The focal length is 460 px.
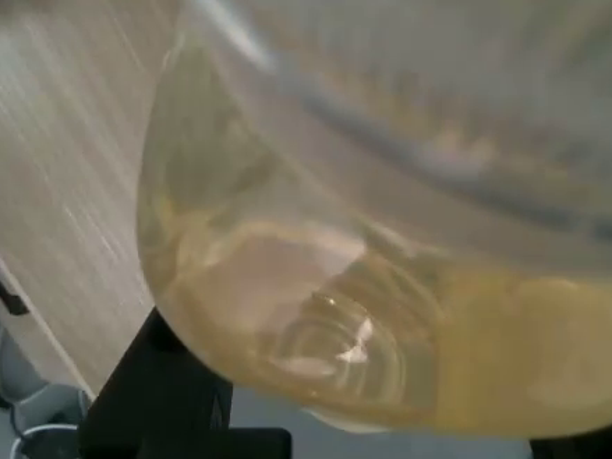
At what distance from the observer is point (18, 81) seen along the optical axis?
41.5 cm

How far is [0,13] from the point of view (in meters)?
0.418

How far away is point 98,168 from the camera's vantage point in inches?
17.23

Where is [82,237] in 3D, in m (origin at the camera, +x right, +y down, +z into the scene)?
(-0.201, 0.008, 0.418)

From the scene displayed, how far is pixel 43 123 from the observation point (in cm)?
41.9

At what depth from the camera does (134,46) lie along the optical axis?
0.487 m

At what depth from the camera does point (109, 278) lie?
423 mm

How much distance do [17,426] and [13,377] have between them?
9.4 cm

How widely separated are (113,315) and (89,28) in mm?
287

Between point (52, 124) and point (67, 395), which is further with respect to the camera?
point (67, 395)

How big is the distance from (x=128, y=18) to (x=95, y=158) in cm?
16.6

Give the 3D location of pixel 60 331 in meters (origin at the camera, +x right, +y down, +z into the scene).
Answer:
(-0.207, 0.086, 0.391)

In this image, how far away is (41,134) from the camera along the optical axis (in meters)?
0.415

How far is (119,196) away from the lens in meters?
0.444

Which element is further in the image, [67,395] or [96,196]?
[67,395]

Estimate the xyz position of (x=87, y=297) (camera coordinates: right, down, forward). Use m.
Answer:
(-0.193, 0.061, 0.408)

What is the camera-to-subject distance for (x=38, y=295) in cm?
38.7

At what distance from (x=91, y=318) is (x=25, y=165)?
0.477 feet

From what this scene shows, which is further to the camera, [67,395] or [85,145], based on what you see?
[67,395]

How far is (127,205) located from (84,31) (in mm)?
181

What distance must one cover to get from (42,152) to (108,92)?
9.0cm
